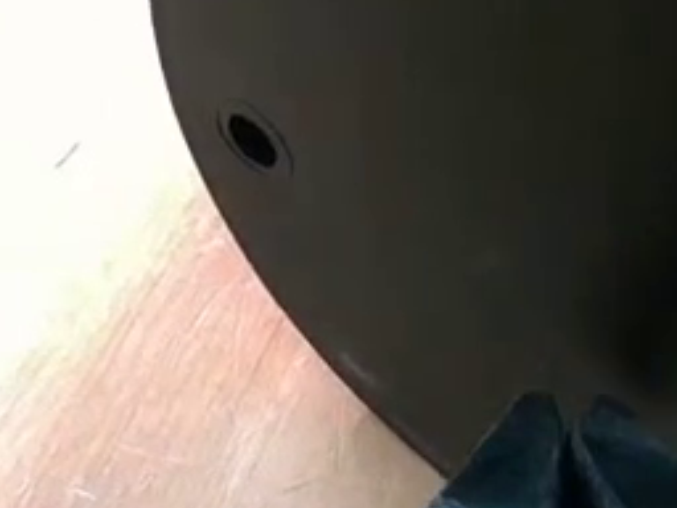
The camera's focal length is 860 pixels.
Camera-to-spot at x=130, y=173 range? Use a full sentence.
Answer: The camera sees the spot at x=130, y=173 at a depth of 184 millimeters.
Find out if the spot at x=561, y=194 is farther than 200 millimeters from the camera
Yes or no?
Answer: No
Is the spot at x=308, y=70 less than 50 millimeters out from the lens? Yes or no?
Answer: No
Find the distance between the spot at x=456, y=316 and the camera. Use a full sentence.
Answer: From the viewpoint of this photo, the spot at x=456, y=316 is 118 millimeters away.
Distance from camera to the spot at x=54, y=226: does it exceed 100 millimeters? Yes or no?
Answer: Yes
Please tell me the depth of the spot at x=548, y=474 as seen from the camera. Use a full sentence.
Answer: The spot at x=548, y=474 has a depth from the camera of 77 millimeters.
depth from camera for the spot at x=585, y=429
Use a full sentence.
Answer: In this image, the depth of the spot at x=585, y=429 is roughly 88 millimeters.
Calculate the distance from the spot at x=561, y=194 to the spot at x=456, y=316. Use a full sentence.
Answer: The direct distance between the spot at x=561, y=194 and the spot at x=456, y=316 works out to 32 millimeters.
